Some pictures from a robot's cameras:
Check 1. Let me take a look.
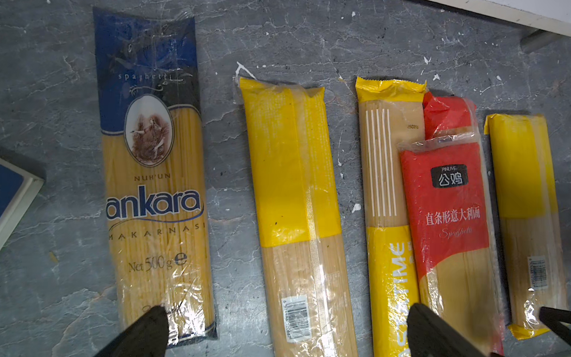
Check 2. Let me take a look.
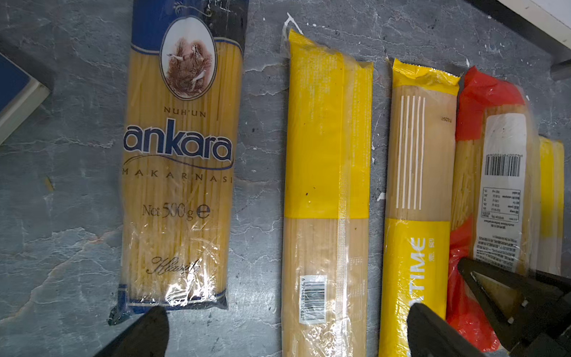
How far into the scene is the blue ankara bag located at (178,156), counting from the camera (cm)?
17.3 cm

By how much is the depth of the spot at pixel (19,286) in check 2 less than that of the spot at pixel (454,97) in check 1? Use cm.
11.4 cm

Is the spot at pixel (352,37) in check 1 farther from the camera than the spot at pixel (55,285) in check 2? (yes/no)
Yes

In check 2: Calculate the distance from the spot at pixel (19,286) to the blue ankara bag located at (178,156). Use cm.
13.5 cm

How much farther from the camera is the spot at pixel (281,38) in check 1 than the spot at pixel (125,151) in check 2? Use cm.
10.2 cm

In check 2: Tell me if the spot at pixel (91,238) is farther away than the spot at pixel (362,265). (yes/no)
No

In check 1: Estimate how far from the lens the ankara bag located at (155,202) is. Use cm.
20.1 cm

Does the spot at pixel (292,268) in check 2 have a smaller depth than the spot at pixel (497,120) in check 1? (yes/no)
Yes

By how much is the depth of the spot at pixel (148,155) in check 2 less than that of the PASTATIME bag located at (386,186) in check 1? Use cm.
9.1 cm

